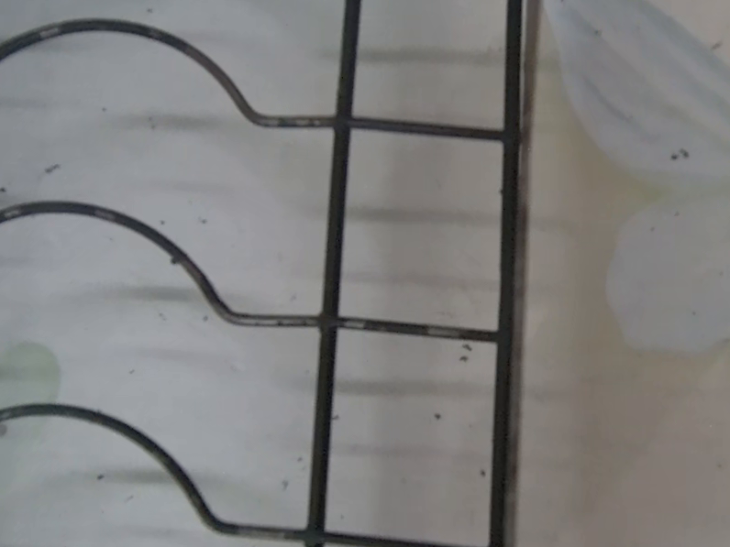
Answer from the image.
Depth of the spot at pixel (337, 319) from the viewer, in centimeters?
It's 13.8 cm away.

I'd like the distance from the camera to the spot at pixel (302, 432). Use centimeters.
Approximately 13.5 cm.

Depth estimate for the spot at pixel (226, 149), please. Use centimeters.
The camera is 14.9 cm from the spot at pixel (226, 149).

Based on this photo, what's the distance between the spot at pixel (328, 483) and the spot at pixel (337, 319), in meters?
They're about 0.033 m apart.

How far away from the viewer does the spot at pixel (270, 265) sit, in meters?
Roughly 0.142 m from the viewpoint.

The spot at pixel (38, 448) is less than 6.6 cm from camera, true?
no

